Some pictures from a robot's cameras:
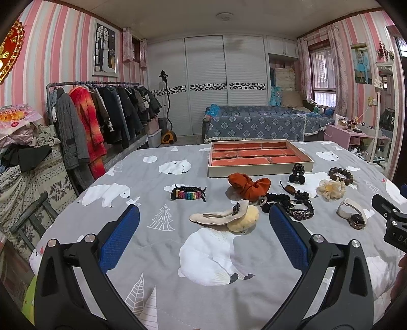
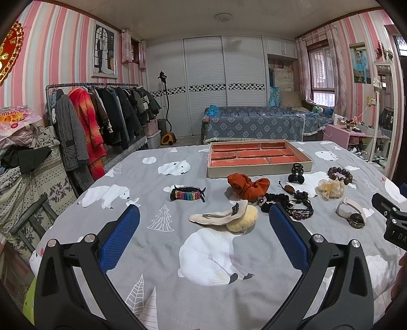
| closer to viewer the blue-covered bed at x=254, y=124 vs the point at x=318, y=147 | The point at x=318, y=147 |
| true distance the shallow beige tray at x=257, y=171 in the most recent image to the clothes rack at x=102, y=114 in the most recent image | 147 centimetres |
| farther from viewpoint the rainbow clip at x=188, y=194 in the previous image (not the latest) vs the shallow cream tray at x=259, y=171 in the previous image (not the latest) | The shallow cream tray |
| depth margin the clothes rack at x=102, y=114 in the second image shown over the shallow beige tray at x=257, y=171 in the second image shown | 82 centimetres |
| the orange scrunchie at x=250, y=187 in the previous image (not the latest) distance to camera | 32 centimetres |
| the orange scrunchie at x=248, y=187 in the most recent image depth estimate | 33 centimetres |
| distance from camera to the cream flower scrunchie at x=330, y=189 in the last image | 28 centimetres |
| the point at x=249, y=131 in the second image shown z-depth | 178 centimetres |
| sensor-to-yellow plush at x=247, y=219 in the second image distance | 24 centimetres |
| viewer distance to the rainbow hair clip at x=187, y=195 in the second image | 35 centimetres |
